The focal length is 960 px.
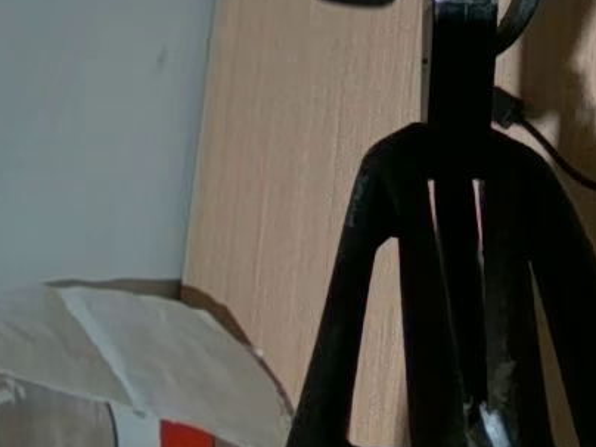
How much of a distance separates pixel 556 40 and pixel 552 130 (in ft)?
0.142

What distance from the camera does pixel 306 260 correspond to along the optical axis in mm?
524

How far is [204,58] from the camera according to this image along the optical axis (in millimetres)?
605

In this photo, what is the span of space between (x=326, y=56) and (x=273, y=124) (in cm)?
5.2

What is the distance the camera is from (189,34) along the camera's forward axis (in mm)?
596

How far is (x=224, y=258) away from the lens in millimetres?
569

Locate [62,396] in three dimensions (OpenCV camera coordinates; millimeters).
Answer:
(-97, 71, 408)

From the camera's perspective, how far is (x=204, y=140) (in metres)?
0.599

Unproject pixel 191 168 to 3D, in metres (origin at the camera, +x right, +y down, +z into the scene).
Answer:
(-0.065, -0.034, 0.598)

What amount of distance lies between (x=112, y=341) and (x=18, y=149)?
0.385 ft

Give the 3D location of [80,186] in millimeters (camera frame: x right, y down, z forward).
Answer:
(-118, -21, 534)

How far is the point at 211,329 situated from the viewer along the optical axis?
0.518 metres

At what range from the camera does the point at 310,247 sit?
0.525 meters

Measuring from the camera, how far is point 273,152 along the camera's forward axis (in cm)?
55.8

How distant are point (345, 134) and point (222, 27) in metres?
0.133

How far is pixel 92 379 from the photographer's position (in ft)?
1.386

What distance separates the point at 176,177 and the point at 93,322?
0.467 feet
